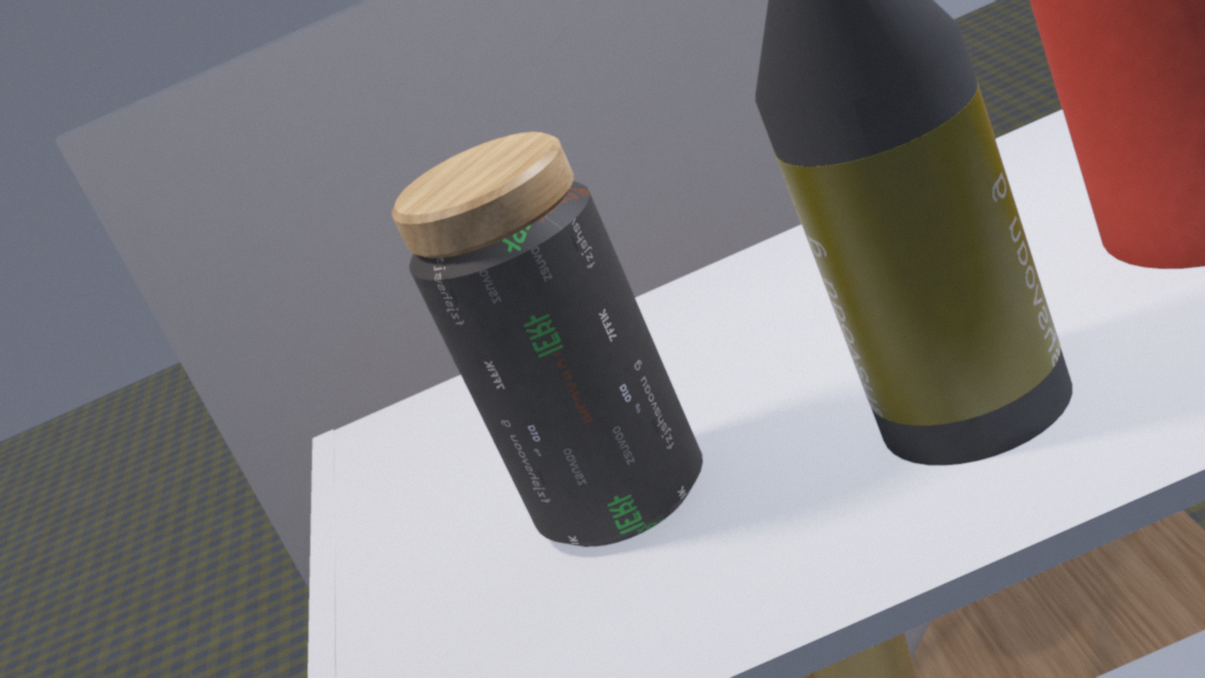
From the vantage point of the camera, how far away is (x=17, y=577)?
4235mm

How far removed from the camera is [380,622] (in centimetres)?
55.0

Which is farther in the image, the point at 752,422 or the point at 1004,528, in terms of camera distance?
the point at 752,422

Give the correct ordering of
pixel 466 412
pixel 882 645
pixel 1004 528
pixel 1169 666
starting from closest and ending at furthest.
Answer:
pixel 1004 528 → pixel 466 412 → pixel 1169 666 → pixel 882 645

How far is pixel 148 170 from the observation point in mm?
1683

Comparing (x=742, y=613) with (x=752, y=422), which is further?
(x=752, y=422)

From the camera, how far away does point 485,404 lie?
1.706ft

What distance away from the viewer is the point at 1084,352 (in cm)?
52.6

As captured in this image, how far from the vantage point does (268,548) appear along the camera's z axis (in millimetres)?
3816

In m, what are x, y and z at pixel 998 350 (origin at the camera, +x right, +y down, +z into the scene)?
(0.115, 0.003, 0.482)

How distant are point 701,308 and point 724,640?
22.5 centimetres

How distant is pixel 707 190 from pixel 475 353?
129.8 cm

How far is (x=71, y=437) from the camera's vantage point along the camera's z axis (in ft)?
16.440

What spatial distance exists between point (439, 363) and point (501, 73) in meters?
0.326

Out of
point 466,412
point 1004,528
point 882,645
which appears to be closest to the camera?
point 1004,528

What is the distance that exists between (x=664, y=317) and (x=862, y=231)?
215 mm

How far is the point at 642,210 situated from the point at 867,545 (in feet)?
4.321

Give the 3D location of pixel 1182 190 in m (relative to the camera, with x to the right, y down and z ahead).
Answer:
(0.187, -0.048, 0.533)

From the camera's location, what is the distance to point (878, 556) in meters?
0.473

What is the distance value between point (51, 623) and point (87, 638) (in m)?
0.197

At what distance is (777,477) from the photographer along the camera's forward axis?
0.533 metres

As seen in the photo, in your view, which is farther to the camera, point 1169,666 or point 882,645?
point 882,645

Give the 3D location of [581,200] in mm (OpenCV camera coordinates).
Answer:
(-6, -42, 504)
